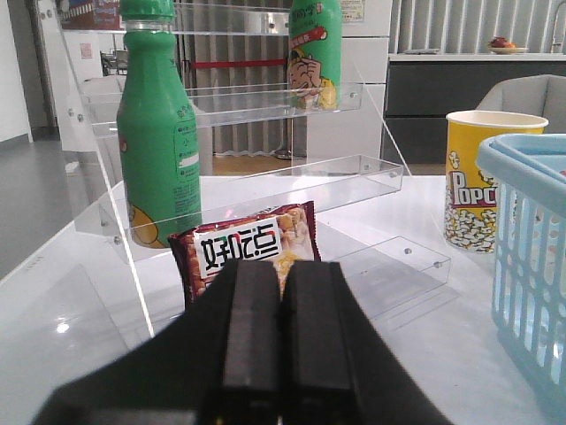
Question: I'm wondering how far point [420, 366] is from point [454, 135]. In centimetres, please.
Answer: 31.1 centimeters

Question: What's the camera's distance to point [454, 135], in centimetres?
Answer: 57.1 centimeters

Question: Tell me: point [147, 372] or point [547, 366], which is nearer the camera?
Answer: point [147, 372]

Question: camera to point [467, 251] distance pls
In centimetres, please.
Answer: 59.7 centimeters

